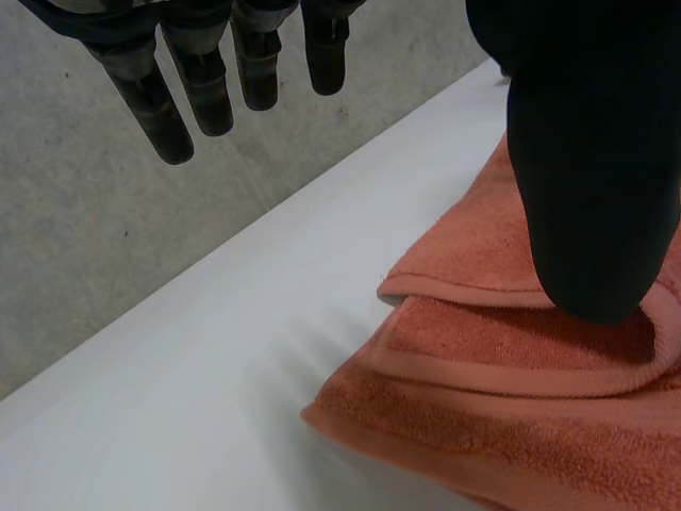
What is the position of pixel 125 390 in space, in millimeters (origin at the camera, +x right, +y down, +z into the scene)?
(-225, 137, 432)

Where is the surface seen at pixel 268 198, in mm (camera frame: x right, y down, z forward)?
(-126, -105, 725)

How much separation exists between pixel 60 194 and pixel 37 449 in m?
0.340

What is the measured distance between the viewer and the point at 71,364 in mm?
585

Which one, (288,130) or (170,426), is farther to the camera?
(288,130)

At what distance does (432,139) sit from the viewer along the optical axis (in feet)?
1.951

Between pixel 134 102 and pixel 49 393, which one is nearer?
pixel 134 102

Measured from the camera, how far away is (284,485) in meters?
0.234

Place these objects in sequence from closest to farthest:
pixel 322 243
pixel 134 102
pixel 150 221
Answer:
pixel 134 102 → pixel 322 243 → pixel 150 221

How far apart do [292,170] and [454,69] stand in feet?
1.294

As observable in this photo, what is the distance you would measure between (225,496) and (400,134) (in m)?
0.603

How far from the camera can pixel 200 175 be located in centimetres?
66.7

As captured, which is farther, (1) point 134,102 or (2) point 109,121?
(2) point 109,121

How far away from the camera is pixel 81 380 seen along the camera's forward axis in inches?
20.34

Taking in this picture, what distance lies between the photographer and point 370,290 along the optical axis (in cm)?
35.6

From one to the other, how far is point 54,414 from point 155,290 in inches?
9.37

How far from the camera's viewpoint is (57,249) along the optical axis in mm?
599

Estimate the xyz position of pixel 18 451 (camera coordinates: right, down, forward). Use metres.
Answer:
(-0.341, 0.204, 0.438)

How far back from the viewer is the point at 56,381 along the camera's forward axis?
0.558 metres

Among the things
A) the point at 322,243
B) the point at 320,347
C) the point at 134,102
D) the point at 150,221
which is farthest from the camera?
the point at 150,221

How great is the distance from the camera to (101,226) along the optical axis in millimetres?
618

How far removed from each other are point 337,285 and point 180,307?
267 mm

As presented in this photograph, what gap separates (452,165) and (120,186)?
1.560 ft
